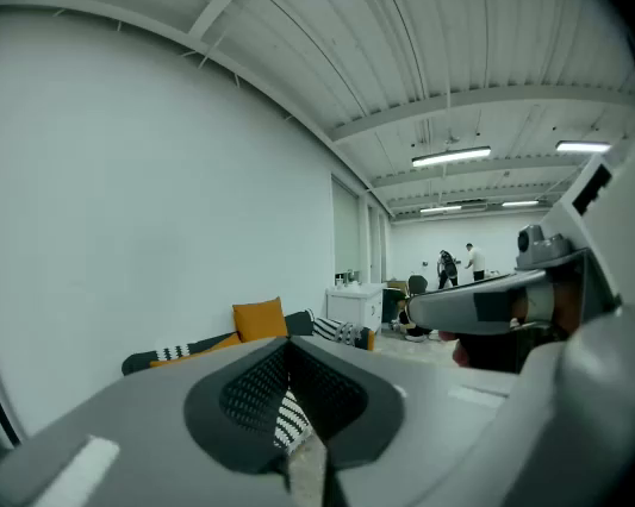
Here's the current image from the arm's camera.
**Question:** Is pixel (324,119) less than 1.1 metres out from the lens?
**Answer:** No.

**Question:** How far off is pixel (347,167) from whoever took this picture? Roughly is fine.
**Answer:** 3.0 metres.

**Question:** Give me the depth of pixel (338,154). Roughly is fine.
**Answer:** 2.4 metres.

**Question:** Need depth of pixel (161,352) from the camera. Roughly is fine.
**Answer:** 0.7 metres.

